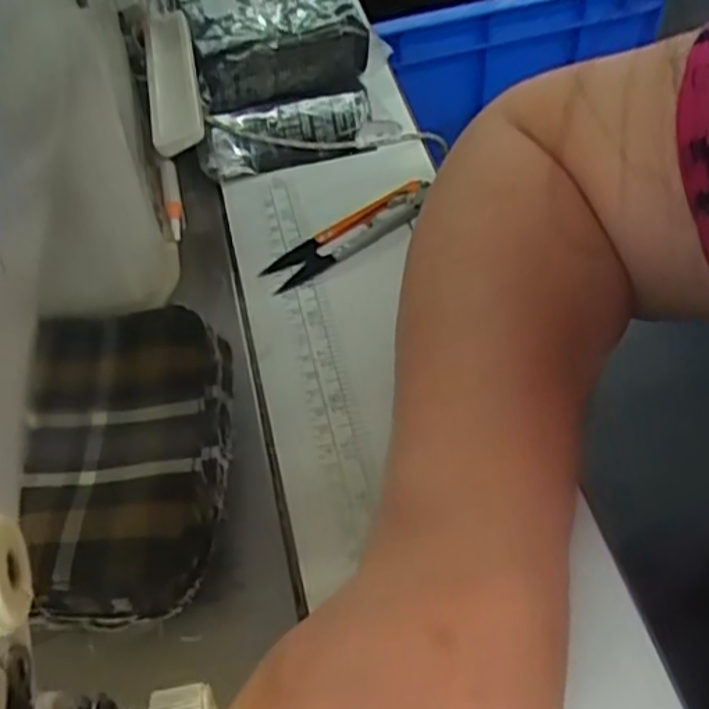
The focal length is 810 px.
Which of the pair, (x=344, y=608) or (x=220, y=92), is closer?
(x=344, y=608)

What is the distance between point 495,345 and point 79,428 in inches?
6.60

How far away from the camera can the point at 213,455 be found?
308 mm

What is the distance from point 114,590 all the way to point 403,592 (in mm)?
112

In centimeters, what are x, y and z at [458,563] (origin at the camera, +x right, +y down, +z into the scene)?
(3.0, 6.0, 23.3)

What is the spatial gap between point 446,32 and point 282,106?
0.900ft

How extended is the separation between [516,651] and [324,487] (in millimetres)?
126

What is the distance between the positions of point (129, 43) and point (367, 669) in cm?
33.8

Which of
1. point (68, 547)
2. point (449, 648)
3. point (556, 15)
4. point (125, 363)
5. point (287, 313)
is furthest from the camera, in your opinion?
point (556, 15)

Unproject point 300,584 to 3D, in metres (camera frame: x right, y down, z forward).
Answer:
(-0.020, 0.087, 0.306)

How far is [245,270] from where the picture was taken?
0.403m

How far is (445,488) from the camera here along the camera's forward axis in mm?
252

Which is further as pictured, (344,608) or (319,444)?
(319,444)

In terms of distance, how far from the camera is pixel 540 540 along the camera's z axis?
23.8cm

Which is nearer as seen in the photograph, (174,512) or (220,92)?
(174,512)

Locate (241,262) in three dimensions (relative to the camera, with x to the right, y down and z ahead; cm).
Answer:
(-5.7, -4.7, 40.7)

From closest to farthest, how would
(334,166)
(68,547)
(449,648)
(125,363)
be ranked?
1. (449,648)
2. (68,547)
3. (125,363)
4. (334,166)

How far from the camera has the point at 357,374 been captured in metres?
0.364

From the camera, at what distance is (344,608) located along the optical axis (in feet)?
0.771

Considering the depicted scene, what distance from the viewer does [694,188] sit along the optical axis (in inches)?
11.68

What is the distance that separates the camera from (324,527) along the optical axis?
320 millimetres

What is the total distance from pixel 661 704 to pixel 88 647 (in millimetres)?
202

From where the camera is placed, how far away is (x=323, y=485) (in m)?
0.332
